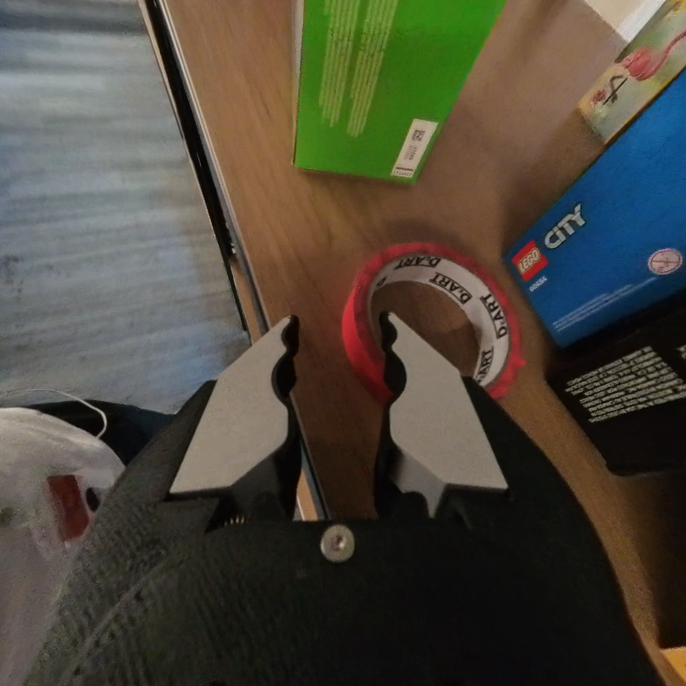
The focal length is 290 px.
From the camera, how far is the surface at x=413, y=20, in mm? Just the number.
133
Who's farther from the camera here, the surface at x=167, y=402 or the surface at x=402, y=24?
surface at x=167, y=402
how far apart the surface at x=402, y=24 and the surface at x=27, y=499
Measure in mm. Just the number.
356
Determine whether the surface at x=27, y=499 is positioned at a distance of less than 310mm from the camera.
yes
